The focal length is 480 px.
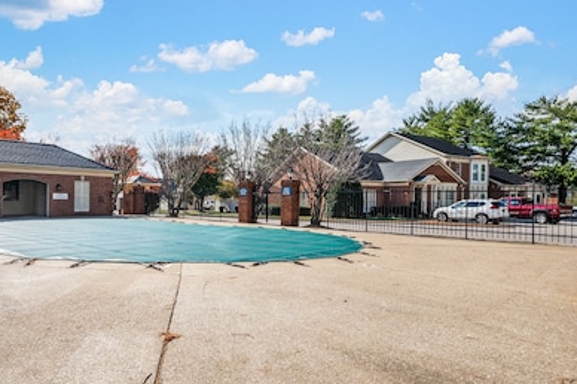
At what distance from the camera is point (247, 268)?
8451 millimetres

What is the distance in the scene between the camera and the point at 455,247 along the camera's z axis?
43.8 feet

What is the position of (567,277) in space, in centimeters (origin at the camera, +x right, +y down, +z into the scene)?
(449, 141, 860)

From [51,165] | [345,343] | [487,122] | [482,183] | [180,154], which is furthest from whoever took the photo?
[487,122]

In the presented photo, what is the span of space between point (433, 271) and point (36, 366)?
23.0ft

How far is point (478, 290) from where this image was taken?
23.2 ft

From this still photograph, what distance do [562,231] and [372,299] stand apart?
20532 millimetres

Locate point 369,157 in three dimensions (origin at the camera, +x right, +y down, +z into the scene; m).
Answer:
(6.49, -2.86, 41.18)

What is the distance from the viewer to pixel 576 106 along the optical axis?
43.2 meters

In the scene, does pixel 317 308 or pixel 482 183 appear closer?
pixel 317 308

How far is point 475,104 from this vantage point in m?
53.8

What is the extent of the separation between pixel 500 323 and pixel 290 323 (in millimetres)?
2150

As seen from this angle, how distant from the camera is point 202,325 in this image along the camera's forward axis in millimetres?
4646

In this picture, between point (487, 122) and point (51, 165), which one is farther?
point (487, 122)

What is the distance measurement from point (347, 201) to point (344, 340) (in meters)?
27.7

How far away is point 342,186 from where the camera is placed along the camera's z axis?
3133cm

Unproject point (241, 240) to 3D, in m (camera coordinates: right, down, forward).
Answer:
(-1.43, 1.44, 14.13)

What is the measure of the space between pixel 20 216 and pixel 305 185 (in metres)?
16.0

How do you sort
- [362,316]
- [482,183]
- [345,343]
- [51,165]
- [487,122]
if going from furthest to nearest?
1. [487,122]
2. [482,183]
3. [51,165]
4. [362,316]
5. [345,343]

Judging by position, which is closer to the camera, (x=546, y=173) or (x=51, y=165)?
(x=51, y=165)

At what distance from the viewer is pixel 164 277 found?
7.25 meters

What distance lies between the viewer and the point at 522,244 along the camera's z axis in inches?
588

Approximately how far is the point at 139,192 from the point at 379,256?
2188 centimetres
